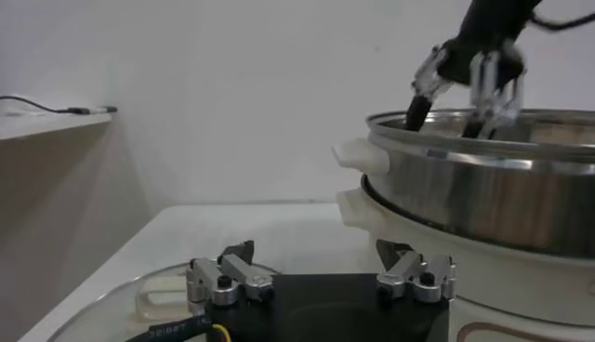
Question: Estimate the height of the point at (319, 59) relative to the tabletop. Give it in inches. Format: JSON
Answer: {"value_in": 12}

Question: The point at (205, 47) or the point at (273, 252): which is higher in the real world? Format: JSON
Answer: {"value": "point at (205, 47)"}

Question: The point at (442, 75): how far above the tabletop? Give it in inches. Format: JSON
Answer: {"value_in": 10}

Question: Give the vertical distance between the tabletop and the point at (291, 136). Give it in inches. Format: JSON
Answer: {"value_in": 6}

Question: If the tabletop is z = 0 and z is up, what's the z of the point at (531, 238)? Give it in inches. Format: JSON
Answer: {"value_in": 6}

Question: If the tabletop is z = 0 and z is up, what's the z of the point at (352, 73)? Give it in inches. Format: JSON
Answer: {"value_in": 11}

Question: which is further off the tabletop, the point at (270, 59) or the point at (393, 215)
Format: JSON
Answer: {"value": "point at (270, 59)"}

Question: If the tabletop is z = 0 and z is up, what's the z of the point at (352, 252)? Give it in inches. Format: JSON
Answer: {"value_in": 0}

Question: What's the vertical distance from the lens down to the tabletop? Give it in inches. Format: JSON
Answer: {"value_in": 10}

